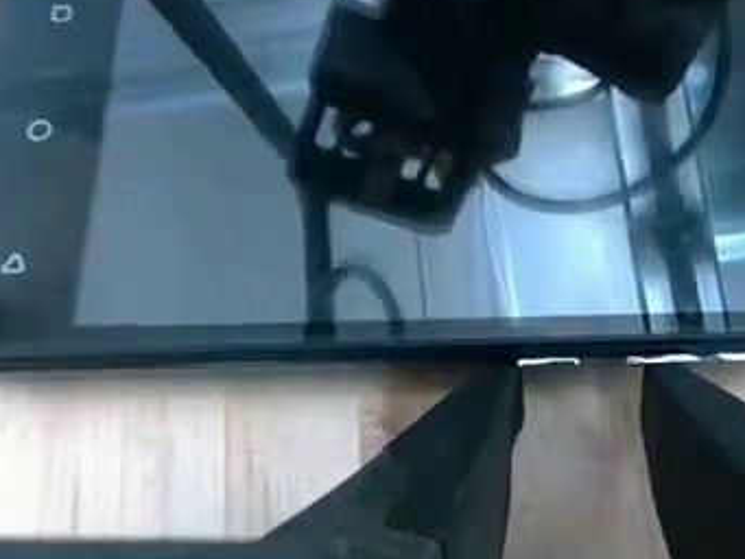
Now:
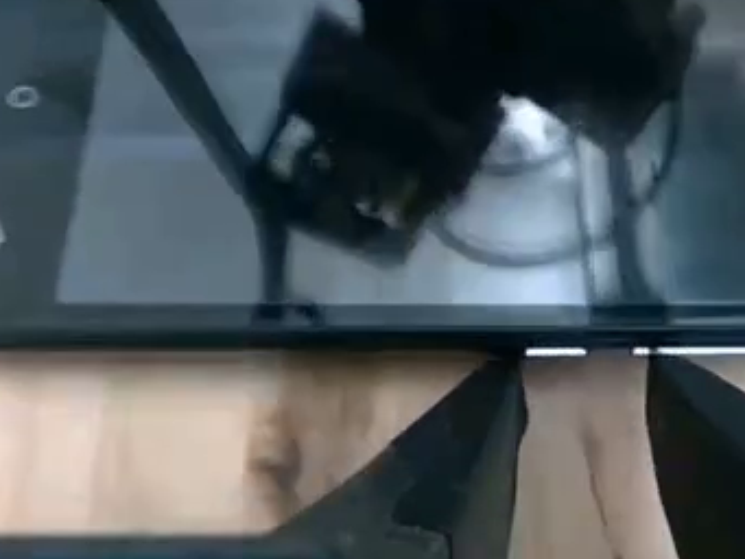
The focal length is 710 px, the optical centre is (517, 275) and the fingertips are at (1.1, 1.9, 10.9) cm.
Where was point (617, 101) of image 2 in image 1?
[633, 75]
